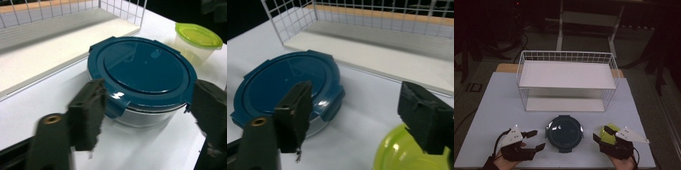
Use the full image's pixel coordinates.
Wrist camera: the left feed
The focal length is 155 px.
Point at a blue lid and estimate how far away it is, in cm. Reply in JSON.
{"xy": [144, 66], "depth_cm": 20.4}
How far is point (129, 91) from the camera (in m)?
0.171
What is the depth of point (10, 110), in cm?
19.8
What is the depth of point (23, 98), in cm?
21.4
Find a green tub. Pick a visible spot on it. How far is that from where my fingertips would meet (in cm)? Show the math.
Where the fingertips would meet: at (148, 95), depth ≈ 11.4 cm
Green tub: at (198, 35), depth ≈ 33.9 cm
Ahead = object depth − fingertip depth = 33.9 − 11.4 = 22.5 cm
Right of the fingertips ≈ 13.1 cm
Down from the fingertips ≈ -11.9 cm
Straight-line distance = √(ahead² + right² + down²) = √(22.5² + 13.1² + (-11.9)²) = 28.6 cm
